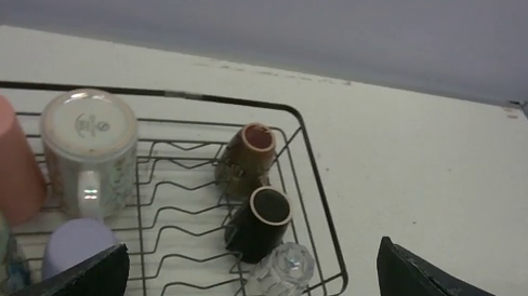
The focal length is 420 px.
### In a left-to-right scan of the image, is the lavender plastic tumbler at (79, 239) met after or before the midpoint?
before

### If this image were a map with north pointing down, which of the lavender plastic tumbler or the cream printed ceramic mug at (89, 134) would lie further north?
the lavender plastic tumbler

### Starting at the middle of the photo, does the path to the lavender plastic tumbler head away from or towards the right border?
away from

